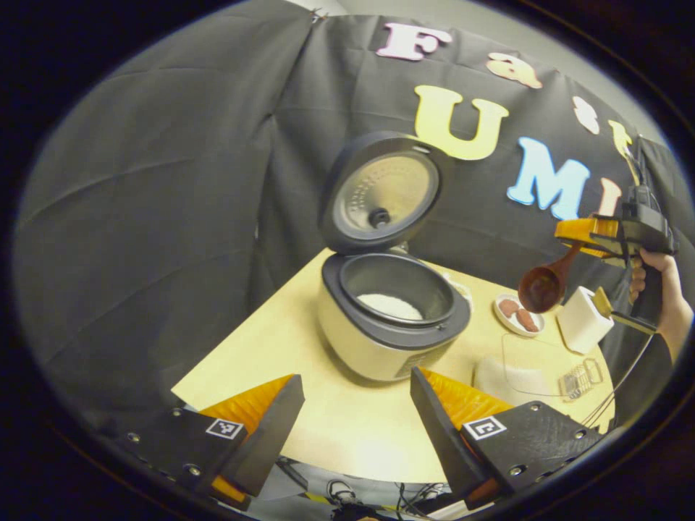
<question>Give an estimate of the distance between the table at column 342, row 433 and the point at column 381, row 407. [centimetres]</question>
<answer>My estimate is 9.4 cm.</answer>
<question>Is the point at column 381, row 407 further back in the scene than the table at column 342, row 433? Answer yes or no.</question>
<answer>Yes.</answer>
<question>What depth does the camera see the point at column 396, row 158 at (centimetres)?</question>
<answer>I'd estimate 33.5 cm.</answer>
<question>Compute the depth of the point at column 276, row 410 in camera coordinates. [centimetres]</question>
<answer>8.8 cm.</answer>
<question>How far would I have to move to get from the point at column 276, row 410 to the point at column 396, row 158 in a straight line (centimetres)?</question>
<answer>Just about 38.6 cm.</answer>
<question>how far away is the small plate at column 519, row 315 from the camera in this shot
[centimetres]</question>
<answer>I'd say 61.1 cm.</answer>
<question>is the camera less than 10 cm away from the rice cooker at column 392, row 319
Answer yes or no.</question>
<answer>No.</answer>
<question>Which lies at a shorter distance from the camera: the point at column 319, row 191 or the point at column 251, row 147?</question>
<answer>It's the point at column 251, row 147.</answer>
